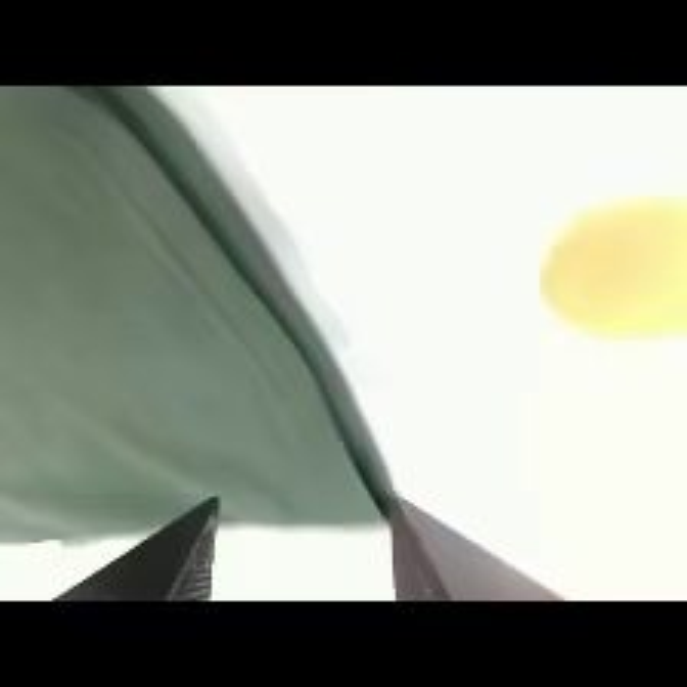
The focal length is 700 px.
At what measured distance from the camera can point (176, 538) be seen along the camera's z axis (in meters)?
0.162

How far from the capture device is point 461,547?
156 millimetres

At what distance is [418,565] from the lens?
0.539ft
